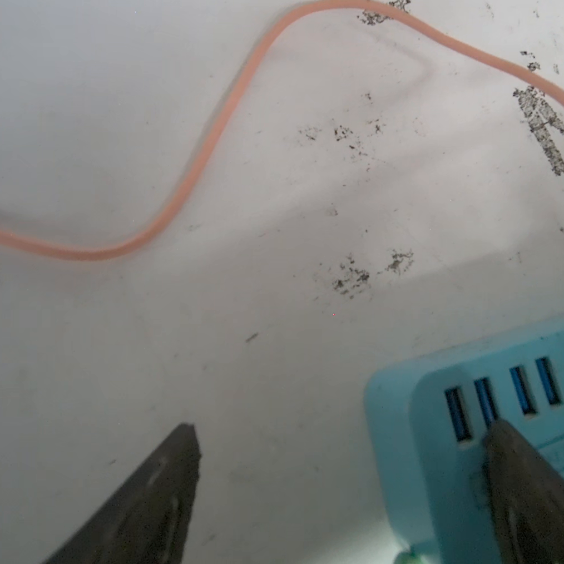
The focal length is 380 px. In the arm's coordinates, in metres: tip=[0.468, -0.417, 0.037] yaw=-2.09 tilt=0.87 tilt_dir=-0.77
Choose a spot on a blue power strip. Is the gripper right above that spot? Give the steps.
Blue power strip: at (519, 376)
Going straight down, the gripper lands at: (316, 427)
Error right in the image ≈ 0.053 m
Error up in the image ≈ 0.014 m
Image right, in the arm's axes = (cos(yaw), sin(yaw)) = (cos(-2.09), sin(-2.09)) = (-0.496, -0.868)
Image up, in the arm's axes = (-sin(yaw), cos(yaw)) = (0.868, -0.496)
Move = error right * image right + error up * image up = 0.053 * (-0.496, -0.868) + 0.014 * (0.868, -0.496) = (-0.014, -0.053) m
Target = tip + move = (0.468, -0.417) + (-0.014, -0.053) = (0.454, -0.470) m
Distance to move = sqrt((-0.014)^2 + (-0.053)^2) = 0.055 m
Lined up (within 0.02 m)? 0.055 >= 0.02, so no
